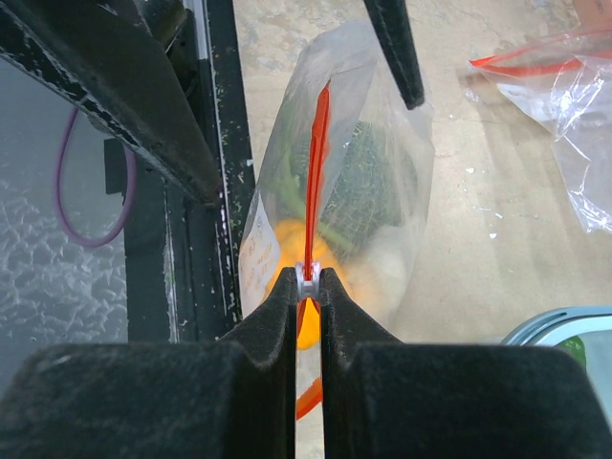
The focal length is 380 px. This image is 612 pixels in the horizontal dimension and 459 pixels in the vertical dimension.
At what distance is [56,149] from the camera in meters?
0.424

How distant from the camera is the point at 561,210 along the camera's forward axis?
37.3cm

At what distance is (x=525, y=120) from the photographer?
0.397 metres

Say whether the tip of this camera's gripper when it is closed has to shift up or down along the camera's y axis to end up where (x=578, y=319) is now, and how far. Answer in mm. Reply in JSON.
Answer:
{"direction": "down", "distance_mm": 28}

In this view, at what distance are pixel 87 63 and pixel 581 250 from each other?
1.394 ft

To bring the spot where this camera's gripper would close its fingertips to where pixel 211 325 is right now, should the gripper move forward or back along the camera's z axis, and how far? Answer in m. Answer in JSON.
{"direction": "forward", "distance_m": 0.224}

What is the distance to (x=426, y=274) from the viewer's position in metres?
0.370

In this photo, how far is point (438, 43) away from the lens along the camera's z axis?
1.388 feet

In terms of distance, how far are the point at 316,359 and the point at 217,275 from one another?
0.129 metres

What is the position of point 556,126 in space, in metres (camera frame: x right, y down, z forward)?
(0.206, -0.091, 0.314)

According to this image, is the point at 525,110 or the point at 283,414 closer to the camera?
the point at 283,414

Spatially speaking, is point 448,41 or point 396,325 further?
point 448,41

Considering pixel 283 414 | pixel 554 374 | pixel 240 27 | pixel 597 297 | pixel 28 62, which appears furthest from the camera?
pixel 240 27

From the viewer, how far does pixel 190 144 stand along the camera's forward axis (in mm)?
112

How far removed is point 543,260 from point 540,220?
4.1 cm

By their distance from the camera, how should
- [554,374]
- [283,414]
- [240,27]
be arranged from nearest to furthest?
[554,374], [283,414], [240,27]

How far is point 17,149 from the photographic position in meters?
0.427

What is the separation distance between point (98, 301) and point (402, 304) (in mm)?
307

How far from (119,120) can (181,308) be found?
1.026 ft

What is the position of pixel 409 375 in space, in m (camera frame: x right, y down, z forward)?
(0.009, 0.012, 0.033)

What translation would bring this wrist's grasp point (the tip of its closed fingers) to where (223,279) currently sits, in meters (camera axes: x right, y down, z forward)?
(-0.090, 0.030, 0.234)

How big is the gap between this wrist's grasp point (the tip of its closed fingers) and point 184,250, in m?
0.275

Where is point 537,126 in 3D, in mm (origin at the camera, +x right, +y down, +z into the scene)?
(239, -114, 394)

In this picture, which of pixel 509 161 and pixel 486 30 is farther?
pixel 486 30

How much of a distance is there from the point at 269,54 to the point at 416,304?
325mm

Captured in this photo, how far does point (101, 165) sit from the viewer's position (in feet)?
1.360

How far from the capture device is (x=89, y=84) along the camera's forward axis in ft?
0.286
